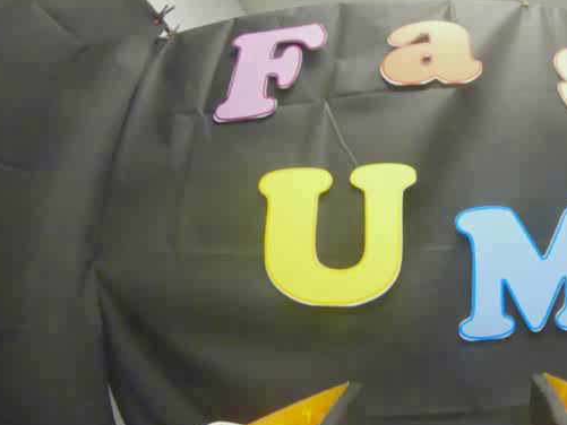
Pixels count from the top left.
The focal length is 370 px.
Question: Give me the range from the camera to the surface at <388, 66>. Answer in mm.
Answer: 814 millimetres

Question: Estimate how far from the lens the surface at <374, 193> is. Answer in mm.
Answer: 737 millimetres

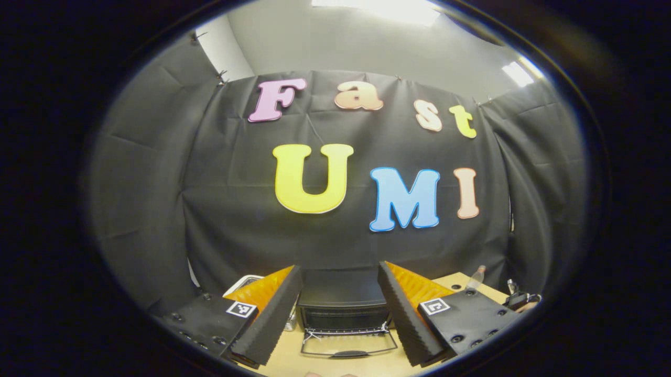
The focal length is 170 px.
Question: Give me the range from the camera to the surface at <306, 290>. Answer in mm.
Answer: 431 millimetres

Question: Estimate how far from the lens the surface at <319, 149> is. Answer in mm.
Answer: 720 millimetres

